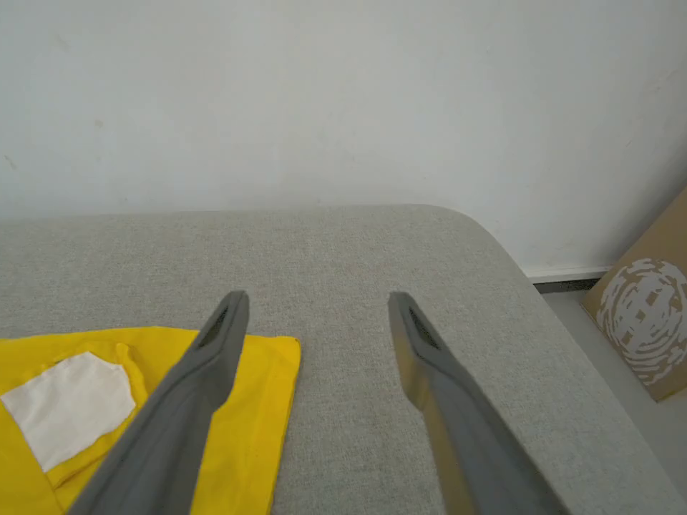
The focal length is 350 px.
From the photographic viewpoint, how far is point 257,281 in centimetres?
29.8

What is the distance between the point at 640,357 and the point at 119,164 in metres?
0.945

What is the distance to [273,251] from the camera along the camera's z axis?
331mm

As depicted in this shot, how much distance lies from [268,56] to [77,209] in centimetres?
33.8

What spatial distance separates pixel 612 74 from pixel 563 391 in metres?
0.446

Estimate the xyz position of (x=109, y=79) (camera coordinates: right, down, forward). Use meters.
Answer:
(-0.257, -0.197, 0.367)

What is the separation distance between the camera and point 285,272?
31.1 cm

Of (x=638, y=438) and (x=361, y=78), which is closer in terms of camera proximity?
(x=638, y=438)

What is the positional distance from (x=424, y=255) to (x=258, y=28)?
294 millimetres

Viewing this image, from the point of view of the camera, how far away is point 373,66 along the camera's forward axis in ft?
1.358

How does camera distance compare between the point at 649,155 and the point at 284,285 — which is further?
the point at 649,155

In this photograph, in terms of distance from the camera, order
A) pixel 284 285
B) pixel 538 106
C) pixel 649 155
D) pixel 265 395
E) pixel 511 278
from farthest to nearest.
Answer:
1. pixel 649 155
2. pixel 538 106
3. pixel 511 278
4. pixel 284 285
5. pixel 265 395

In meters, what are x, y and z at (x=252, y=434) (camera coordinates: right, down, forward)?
(-0.054, 0.104, 0.205)

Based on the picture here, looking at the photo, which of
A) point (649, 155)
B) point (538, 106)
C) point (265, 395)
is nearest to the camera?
point (265, 395)

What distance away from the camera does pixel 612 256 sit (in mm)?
791

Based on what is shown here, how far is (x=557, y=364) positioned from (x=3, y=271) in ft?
1.513

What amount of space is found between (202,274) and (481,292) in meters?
0.250

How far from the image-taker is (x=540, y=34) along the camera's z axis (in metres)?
0.423

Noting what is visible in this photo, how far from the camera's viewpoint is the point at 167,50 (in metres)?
0.360

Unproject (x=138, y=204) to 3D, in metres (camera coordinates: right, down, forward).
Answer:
(-0.290, -0.074, 0.481)

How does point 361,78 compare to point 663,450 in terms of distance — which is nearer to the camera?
point 361,78

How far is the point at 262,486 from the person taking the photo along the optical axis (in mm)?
188

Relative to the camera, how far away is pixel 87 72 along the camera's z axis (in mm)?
357
